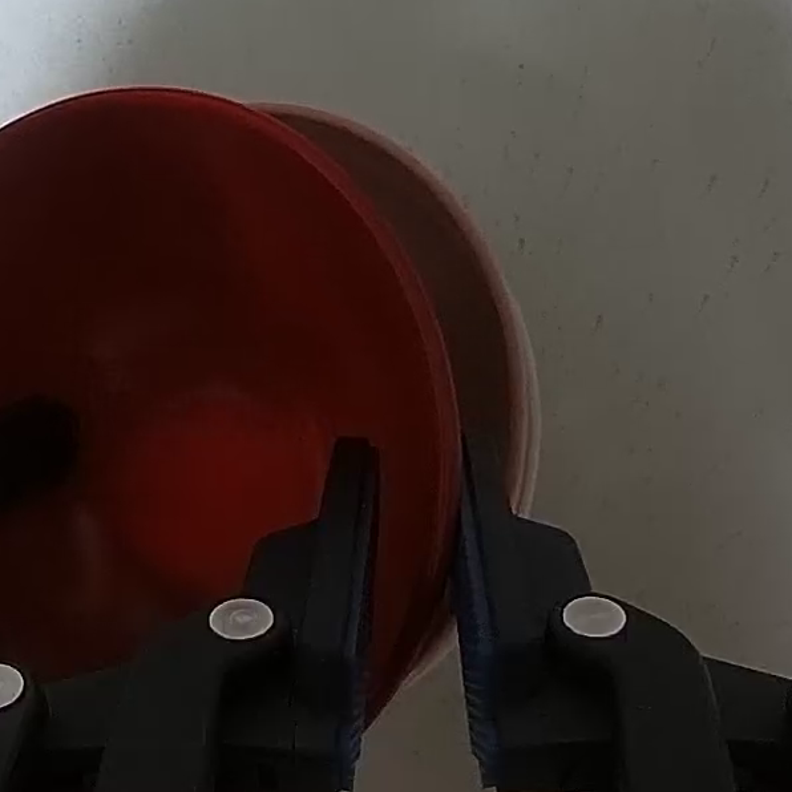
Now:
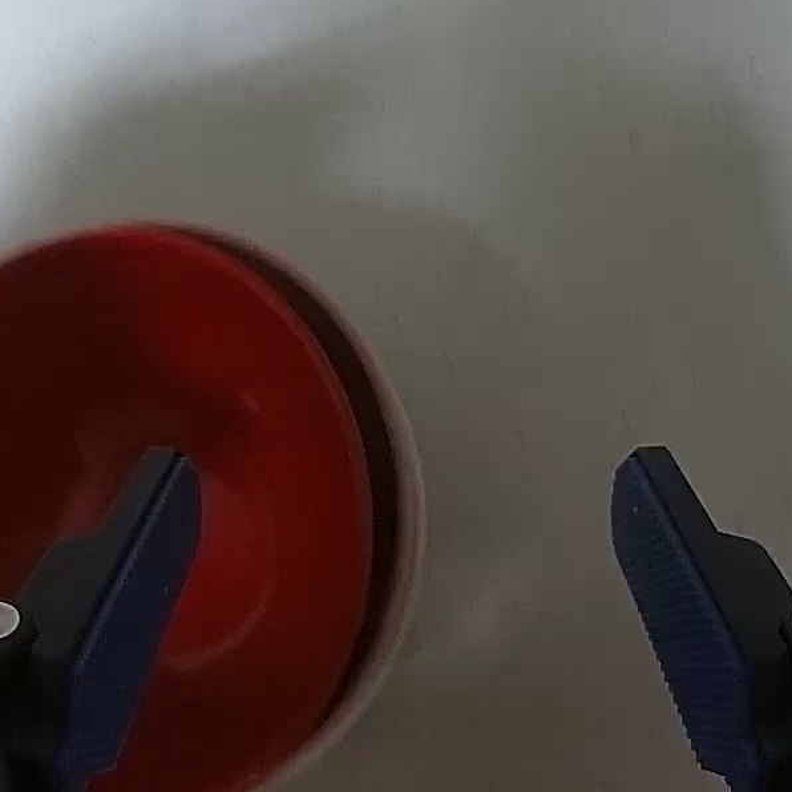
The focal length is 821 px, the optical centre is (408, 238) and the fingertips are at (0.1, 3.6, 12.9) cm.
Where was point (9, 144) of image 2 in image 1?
[38, 45]
